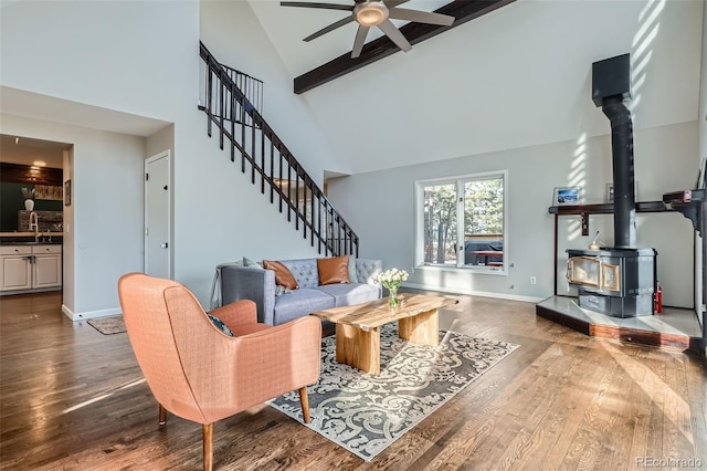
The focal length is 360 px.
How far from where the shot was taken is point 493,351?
351 centimetres

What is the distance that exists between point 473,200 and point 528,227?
1.13 m

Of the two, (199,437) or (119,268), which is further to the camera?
(119,268)

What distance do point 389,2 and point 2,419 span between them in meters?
4.27

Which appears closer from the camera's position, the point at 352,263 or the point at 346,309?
the point at 346,309

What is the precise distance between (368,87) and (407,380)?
5.16m

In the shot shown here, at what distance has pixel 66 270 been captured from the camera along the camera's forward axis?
206 inches

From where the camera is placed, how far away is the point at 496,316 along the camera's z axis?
491 centimetres

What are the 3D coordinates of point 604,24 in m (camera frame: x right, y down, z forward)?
(2.93, -2.45, 4.17)

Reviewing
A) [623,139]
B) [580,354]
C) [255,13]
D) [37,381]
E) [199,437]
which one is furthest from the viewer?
[255,13]

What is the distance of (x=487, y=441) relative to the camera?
202 cm

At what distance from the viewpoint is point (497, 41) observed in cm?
480

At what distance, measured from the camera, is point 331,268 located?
5.04 m

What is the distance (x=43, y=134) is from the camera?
4.65 m

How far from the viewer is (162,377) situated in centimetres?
179

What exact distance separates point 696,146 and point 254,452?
6.07 meters

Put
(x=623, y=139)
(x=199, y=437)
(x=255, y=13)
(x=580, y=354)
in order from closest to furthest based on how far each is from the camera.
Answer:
(x=199, y=437) < (x=580, y=354) < (x=623, y=139) < (x=255, y=13)

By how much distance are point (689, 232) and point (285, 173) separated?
6005 mm

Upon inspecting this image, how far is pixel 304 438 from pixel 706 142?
4807 millimetres

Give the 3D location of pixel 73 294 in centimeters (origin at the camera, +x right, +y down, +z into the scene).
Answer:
(-377, 80, 483)

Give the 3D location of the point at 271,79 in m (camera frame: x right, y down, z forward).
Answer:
(-1.56, -2.96, 6.79)

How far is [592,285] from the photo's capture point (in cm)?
454

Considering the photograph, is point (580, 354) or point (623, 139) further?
point (623, 139)
